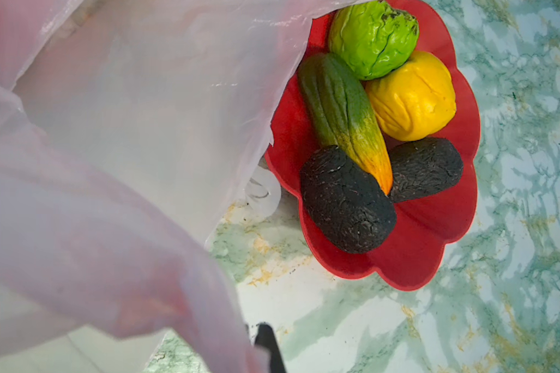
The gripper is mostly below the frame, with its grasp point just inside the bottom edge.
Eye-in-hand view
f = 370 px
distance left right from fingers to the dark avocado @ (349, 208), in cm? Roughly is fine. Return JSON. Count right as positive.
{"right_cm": 7}
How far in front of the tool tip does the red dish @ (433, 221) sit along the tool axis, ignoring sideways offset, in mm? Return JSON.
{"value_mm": 209}
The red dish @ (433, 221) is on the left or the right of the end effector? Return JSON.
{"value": "right"}
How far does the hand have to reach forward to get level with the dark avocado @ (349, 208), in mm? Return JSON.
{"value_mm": 150}
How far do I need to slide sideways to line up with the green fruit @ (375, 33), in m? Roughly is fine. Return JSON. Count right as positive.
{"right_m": 0.10}
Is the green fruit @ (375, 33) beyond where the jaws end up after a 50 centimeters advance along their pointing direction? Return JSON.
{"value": false}
